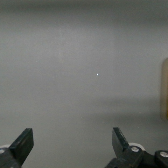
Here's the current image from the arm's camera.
Prompt: How far from the camera would you say the point at column 64, row 84 is? (Unit: mm) No need to be exact. Tell me briefly.
Response: Somewhere near 559 millimetres.

Prompt: Estimate the camera's range to the point at column 52, row 72. (Unit: mm) No need to be exact. Tell me briefly.
Response: Looks like 557 millimetres.

Prompt: Give the depth of the point at column 155, row 140 relative to the camera. (Unit: mm) No need to be exact. Tell me briefly.
Response: 560 millimetres from the camera.

Prompt: how far away is the point at column 88, row 147 from the camera in this shot
(Unit: mm) No need to be exact. Tell me briefly.
Response: Approximately 585 millimetres.

